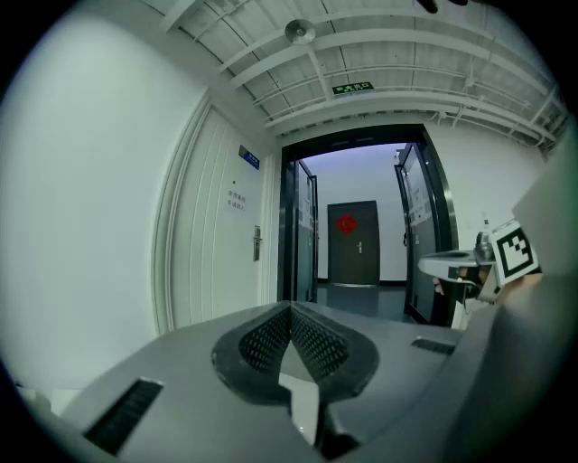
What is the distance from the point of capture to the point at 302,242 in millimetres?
1659

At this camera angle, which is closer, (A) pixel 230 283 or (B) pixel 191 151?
(B) pixel 191 151

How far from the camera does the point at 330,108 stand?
112.0cm

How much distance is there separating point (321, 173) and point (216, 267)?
12.758 ft

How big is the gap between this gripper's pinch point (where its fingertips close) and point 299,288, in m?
1.535

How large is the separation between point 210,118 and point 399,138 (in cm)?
187.1

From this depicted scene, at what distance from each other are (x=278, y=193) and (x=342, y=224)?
252.3 centimetres

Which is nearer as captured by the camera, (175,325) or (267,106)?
(175,325)

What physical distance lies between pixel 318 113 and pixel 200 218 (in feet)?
5.075

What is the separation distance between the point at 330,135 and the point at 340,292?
281.7 centimetres

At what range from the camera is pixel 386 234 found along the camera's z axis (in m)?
2.979

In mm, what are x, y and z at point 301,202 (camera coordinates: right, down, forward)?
(167, -389, 1699)

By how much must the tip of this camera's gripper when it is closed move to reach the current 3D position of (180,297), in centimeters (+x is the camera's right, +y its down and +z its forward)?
(-54.9, 27.5, 43.1)

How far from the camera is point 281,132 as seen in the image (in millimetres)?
1441

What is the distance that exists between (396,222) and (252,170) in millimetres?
3548

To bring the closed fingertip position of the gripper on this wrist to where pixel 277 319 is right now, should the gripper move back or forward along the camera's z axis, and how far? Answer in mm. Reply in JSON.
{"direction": "back", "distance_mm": 26}

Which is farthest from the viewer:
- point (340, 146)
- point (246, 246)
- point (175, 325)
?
point (340, 146)

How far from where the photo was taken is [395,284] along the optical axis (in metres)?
2.752

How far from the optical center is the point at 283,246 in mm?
1435

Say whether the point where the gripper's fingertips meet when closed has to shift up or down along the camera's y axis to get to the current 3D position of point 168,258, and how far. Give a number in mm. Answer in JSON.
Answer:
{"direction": "down", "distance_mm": 64}

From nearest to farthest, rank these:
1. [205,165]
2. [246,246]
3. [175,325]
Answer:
[175,325] < [205,165] < [246,246]

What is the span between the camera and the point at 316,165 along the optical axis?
3870 mm

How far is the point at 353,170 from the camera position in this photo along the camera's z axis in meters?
3.442

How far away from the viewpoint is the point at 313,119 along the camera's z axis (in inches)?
48.94

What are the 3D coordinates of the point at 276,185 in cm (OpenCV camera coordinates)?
(-12.1, -50.9, 143.0)

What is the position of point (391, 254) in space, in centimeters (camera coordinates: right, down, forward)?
(256.5, 54.2, 288.8)
